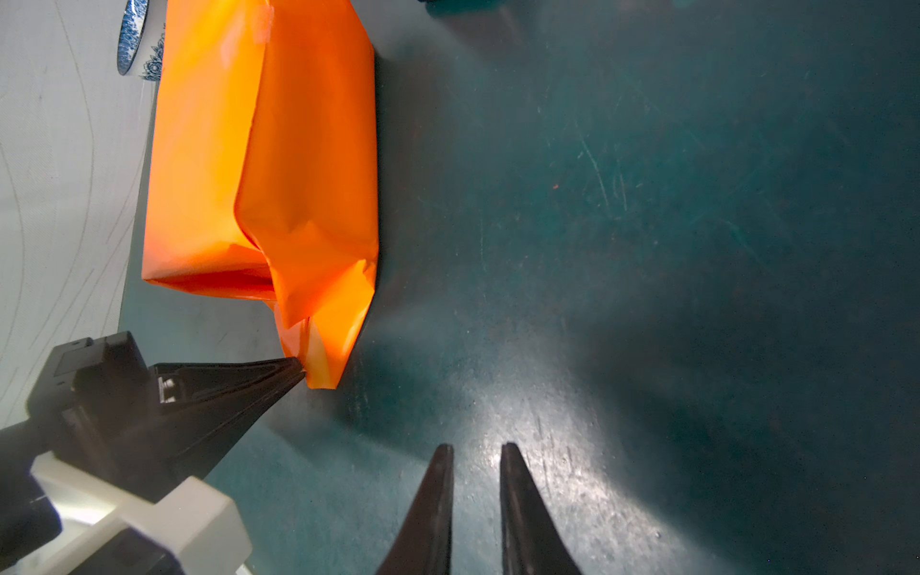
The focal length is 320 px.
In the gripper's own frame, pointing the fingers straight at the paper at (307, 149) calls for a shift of 8.1 cm left and 6.8 cm up.
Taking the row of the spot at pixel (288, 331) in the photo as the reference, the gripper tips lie below it.
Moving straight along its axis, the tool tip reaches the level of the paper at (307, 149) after 11.3 cm.
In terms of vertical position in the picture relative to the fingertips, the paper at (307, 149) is further up.
